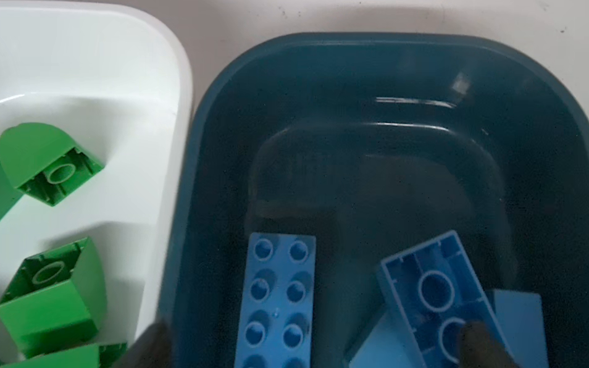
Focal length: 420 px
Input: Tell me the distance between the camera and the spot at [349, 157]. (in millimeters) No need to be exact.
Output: around 228 millimeters
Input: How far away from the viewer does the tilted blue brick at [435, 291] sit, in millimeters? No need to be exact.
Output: around 161 millimeters
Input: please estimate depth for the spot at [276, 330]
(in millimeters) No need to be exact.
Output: around 193 millimeters
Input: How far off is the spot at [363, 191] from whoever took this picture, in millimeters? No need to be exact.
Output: around 223 millimeters
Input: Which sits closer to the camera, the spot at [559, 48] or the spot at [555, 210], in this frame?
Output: the spot at [555, 210]
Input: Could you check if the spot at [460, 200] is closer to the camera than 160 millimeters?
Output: no
